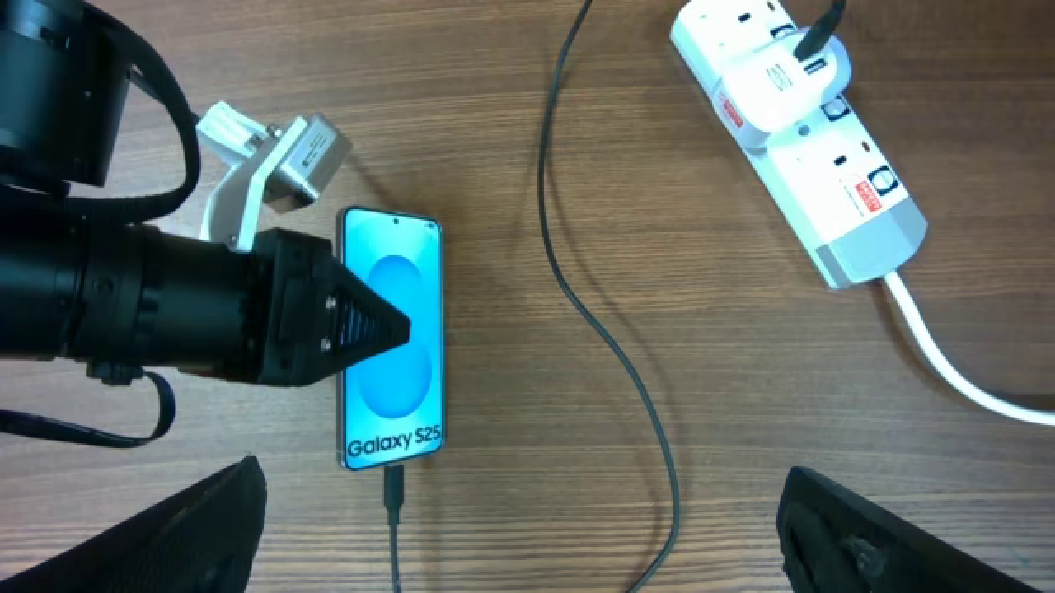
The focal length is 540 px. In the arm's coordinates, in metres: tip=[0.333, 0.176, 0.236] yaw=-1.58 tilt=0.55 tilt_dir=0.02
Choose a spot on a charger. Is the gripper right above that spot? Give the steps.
Charger: at (770, 66)
Spot straight below the gripper: (533, 398)
Offset right in the picture ≈ 0.132 m
Offset up in the picture ≈ 0.186 m
Picture right, in the arm's axes = (cos(yaw), sin(yaw)) = (cos(-1.58), sin(-1.58)) = (-0.009, -1.000)
Picture up, in the arm's axes = (-sin(yaw), cos(yaw)) = (1.000, -0.009)
Move = offset right × picture right + offset up × picture up = 0.132 × (-0.009, -1.000) + 0.186 × (1.000, -0.009) = (0.185, -0.134) m
New position = tip + move = (0.333, 0.176) + (0.185, -0.134) = (0.518, 0.042) m
Distance to move = √(0.185² + (-0.134)²) = 0.228 m
Lined up (within 0.02 m)? 0.228 ≥ 0.02, so no
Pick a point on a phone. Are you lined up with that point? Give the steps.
Phone: at (389, 244)
Spot straight below the gripper: (533, 398)
Offset right in the picture ≈ -0.084 m
Offset up in the picture ≈ 0.091 m
Picture right, in the arm's axes = (cos(yaw), sin(yaw)) = (cos(-1.58), sin(-1.58)) = (-0.009, -1.000)
Picture up, in the arm's axes = (-sin(yaw), cos(yaw)) = (1.000, -0.009)
Move = offset right × picture right + offset up × picture up = -0.084 × (-0.009, -1.000) + 0.091 × (1.000, -0.009) = (0.092, 0.083) m
New position = tip + move = (0.333, 0.176) + (0.092, 0.083) = (0.425, 0.259) m
Distance to move = √(0.092² + 0.083²) = 0.124 m
Lined up (within 0.02 m)? 0.124 ≥ 0.02, so no
